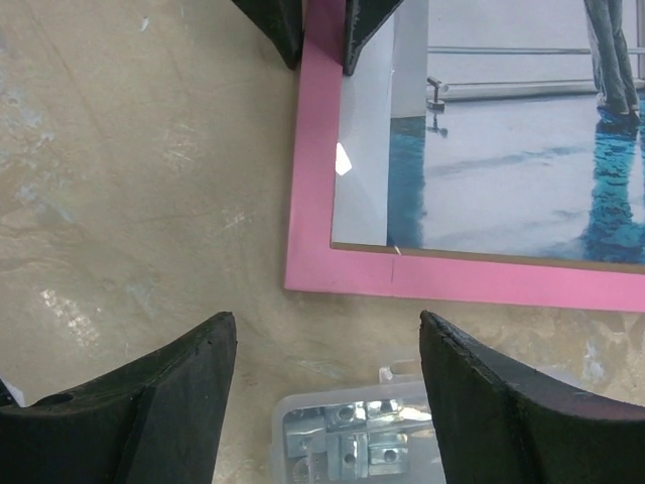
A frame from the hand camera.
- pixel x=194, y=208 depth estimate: 8 inches
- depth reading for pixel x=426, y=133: 9 inches
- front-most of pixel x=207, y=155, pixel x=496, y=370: pixel x=496, y=370
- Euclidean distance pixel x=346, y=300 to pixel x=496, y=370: 5 inches
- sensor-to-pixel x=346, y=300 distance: 9 inches
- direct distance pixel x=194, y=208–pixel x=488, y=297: 6 inches
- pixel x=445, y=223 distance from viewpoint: 9 inches
